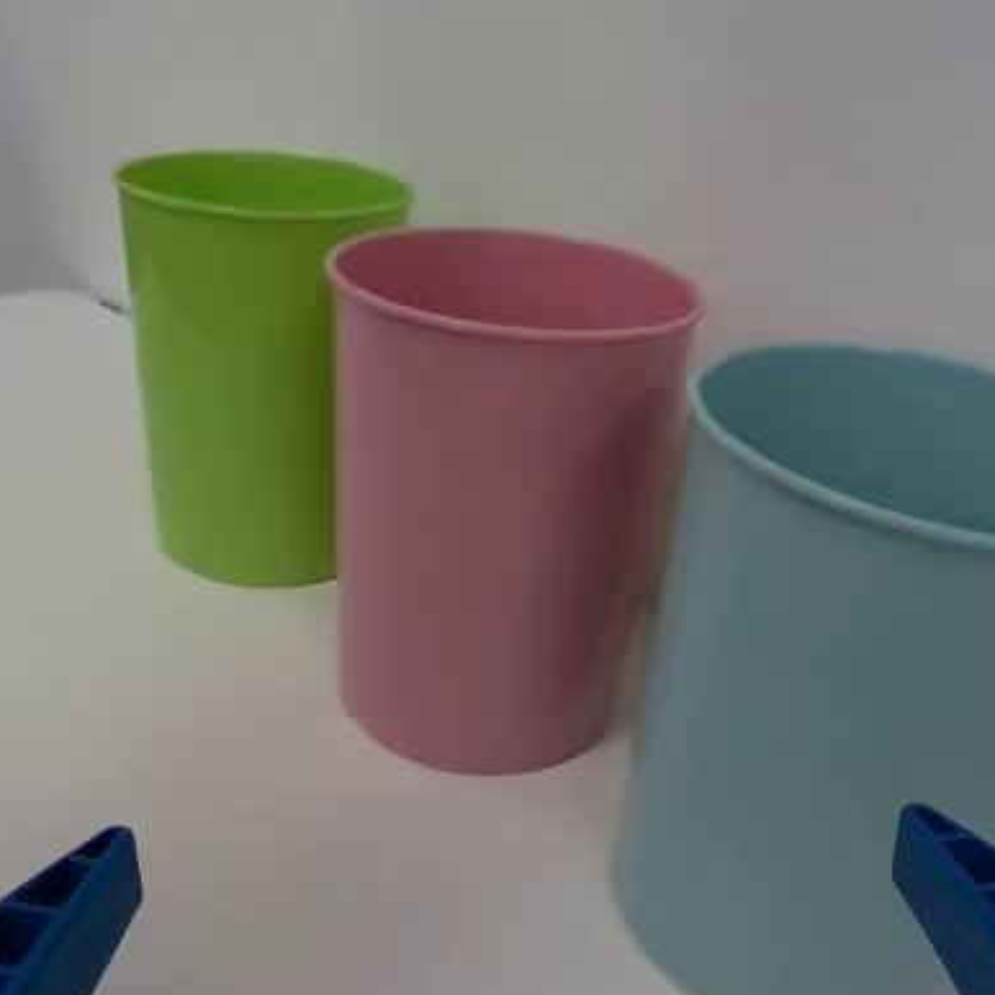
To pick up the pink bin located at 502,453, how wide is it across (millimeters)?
141 mm.
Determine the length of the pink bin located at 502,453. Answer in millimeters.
264 mm.
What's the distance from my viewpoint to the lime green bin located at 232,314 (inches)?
20.5 in.
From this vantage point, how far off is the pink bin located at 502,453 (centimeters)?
39.6 cm.
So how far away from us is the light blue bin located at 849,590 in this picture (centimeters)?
27.9 cm.
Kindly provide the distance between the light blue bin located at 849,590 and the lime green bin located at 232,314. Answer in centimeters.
36.5 cm.
